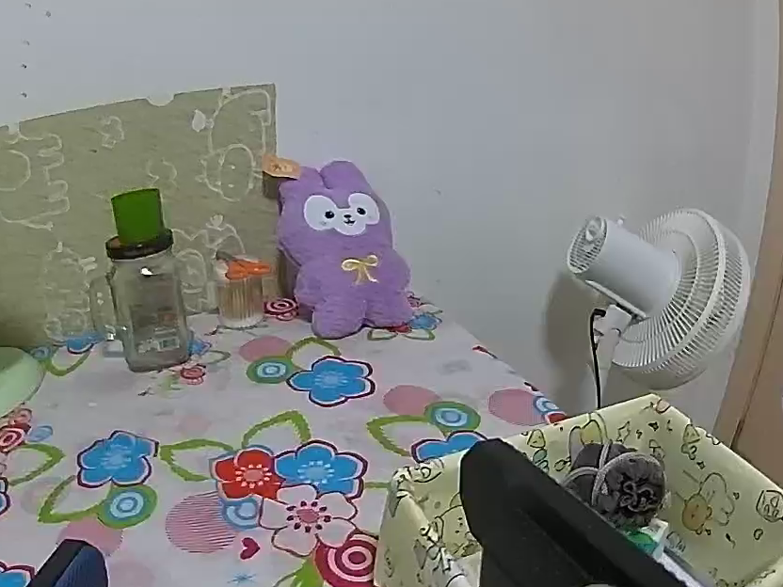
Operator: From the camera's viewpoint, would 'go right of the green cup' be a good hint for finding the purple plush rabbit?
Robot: yes
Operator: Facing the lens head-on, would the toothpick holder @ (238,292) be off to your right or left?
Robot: right
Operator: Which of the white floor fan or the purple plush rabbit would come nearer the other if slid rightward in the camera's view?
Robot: the purple plush rabbit
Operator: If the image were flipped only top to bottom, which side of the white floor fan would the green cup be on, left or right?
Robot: left
